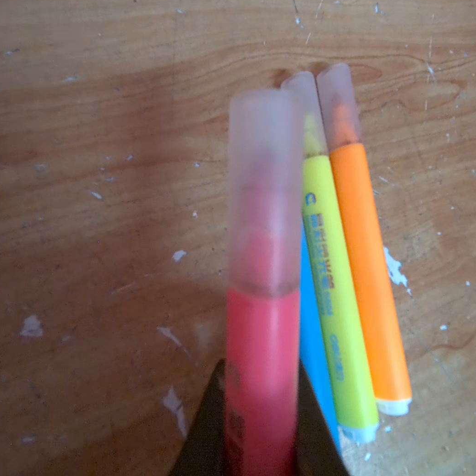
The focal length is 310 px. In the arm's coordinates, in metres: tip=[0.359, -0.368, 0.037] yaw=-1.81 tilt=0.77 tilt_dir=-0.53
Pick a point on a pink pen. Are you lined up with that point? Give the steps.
Pink pen: at (248, 451)
Where the gripper would land, going straight down: (233, 362)
Error right in the image ≈ -0.010 m, ignoring height (the point only appears right of the landing spot because of the viewpoint)
Error up in the image ≈ -0.004 m
Image right, in the arm's axes = (cos(yaw), sin(yaw)) = (cos(-1.81), sin(-1.81)) = (-0.237, -0.972)
Image up, in the arm's axes = (-sin(yaw), cos(yaw)) = (0.972, -0.237)
Move = error right * image right + error up * image up = -0.010 * (-0.237, -0.972) + (-0.004) * (0.972, -0.237) = (-0.002, 0.011) m
Goal = tip + move = (0.359, -0.368) + (-0.002, 0.011) = (0.357, -0.357) m
Distance to move = sqrt((-0.002)^2 + 0.011^2) = 0.011 m
Lined up (within 0.02 m)? 0.011 < 0.02, so yes
